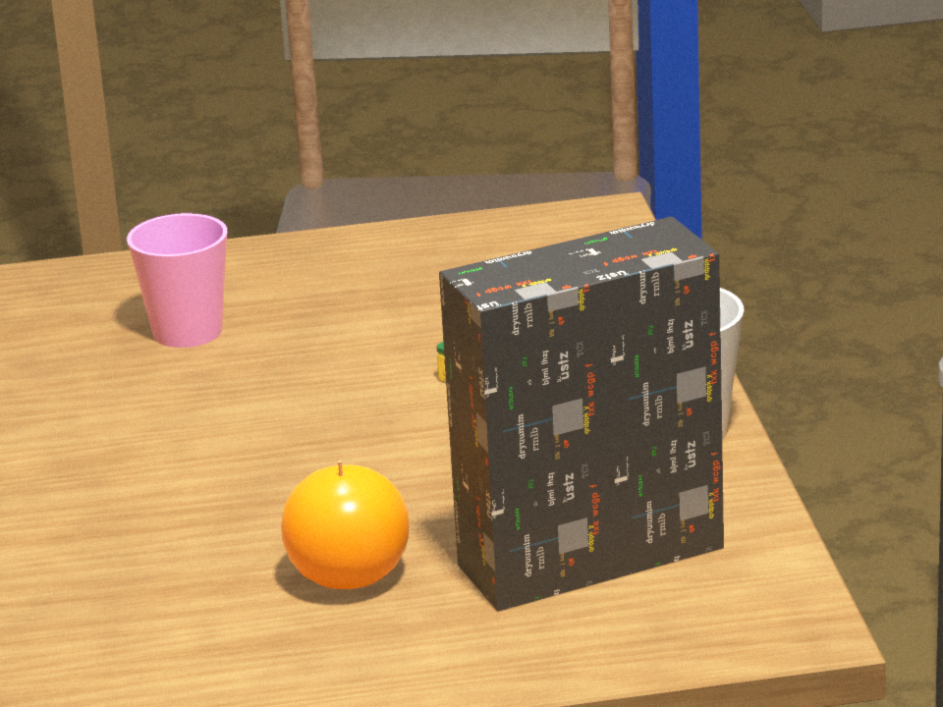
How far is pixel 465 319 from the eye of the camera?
181.1cm

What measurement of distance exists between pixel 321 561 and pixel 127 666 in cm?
13.9

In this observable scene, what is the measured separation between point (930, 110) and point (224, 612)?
3.148 meters

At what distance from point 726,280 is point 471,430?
2.521 meters

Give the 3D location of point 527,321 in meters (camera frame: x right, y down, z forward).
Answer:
(0.034, -0.019, 1.800)

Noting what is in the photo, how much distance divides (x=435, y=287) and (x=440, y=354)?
6.34 inches

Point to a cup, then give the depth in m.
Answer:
(181,276), 2.200 m

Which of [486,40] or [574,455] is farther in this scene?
[486,40]

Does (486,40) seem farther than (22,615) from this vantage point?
Yes

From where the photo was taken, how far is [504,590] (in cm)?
187.6

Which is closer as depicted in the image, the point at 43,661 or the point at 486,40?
the point at 43,661

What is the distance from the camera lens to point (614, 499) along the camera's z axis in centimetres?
188.2

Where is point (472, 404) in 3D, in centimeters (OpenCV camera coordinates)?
(0.1, 3.1, 183.3)

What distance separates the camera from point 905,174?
4637 mm

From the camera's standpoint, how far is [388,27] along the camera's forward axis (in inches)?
137.32

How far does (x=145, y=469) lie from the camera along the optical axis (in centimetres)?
207.1

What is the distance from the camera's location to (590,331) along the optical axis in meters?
1.822

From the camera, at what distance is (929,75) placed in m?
4.993
